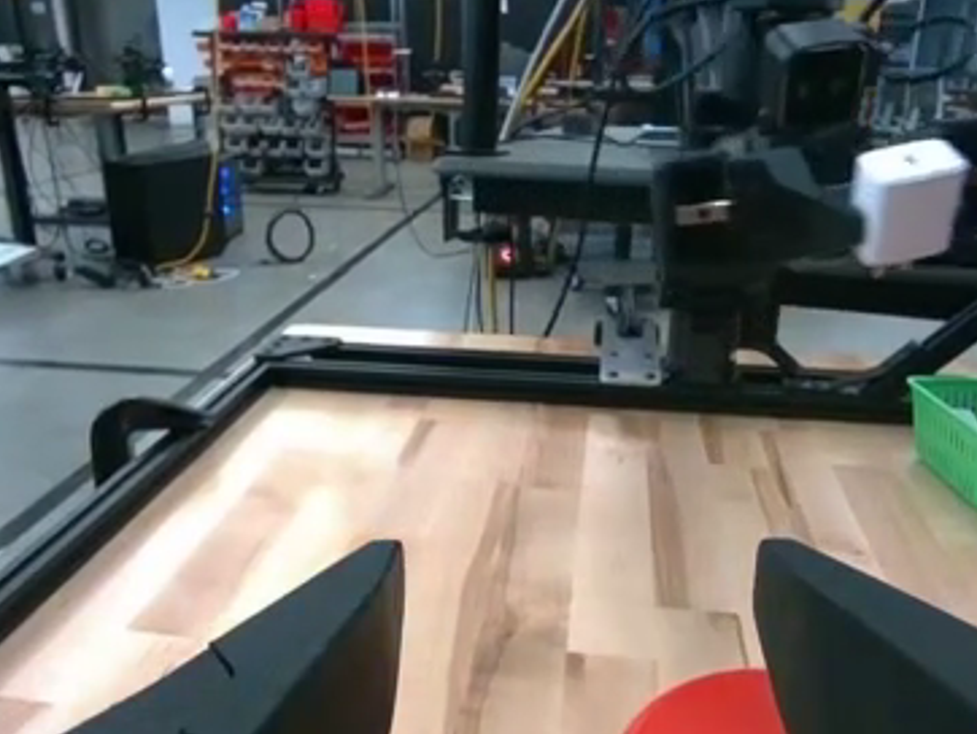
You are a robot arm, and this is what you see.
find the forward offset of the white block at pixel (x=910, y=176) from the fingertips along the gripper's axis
Something like 278 mm.
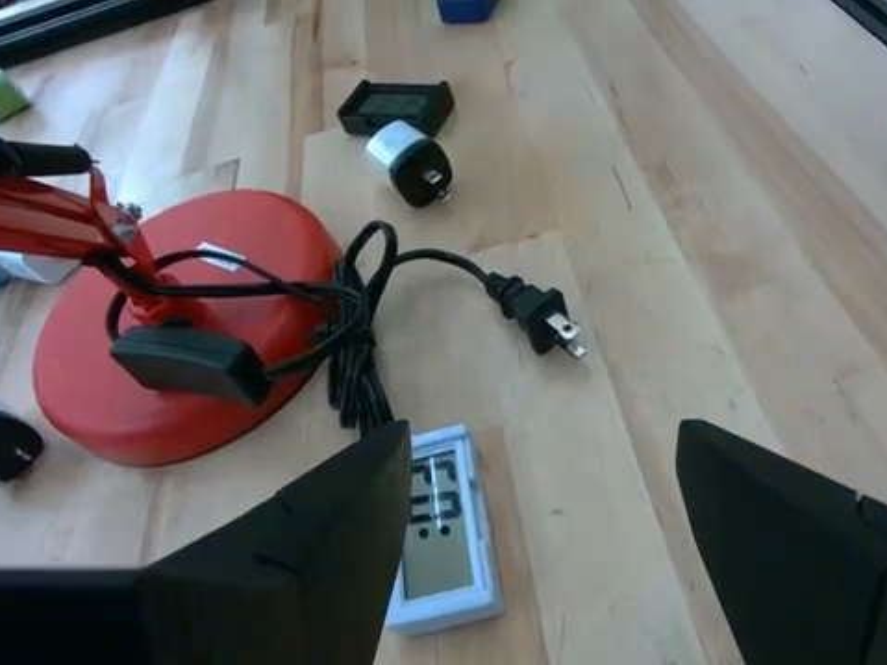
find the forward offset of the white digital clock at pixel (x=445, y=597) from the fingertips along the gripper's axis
Something like 46 mm.
